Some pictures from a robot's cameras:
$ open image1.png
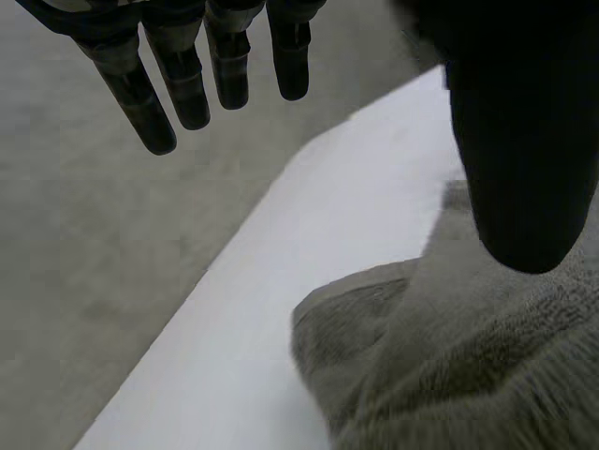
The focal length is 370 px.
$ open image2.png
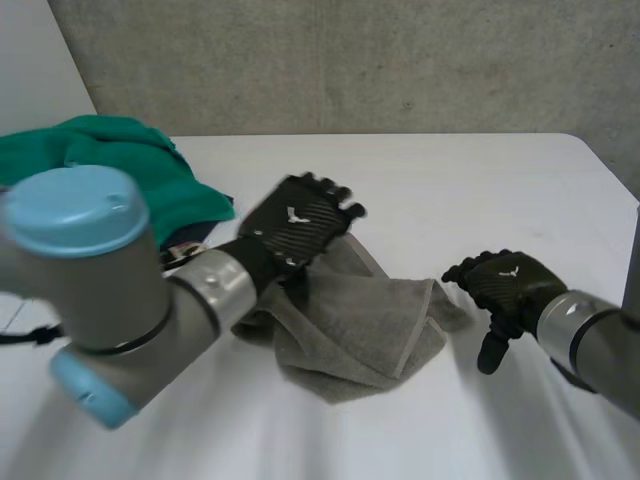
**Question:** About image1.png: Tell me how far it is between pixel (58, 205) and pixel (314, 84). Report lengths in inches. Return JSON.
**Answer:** {"value_in": 30.1}

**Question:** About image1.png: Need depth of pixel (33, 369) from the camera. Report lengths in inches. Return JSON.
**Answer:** {"value_in": 20.6}

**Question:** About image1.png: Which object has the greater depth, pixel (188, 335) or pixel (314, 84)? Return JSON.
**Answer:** {"value": "pixel (314, 84)"}

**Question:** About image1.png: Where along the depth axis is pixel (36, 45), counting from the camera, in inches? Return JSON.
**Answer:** {"value_in": 24.0}

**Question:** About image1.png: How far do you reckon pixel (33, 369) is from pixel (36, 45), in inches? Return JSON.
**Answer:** {"value_in": 20.5}

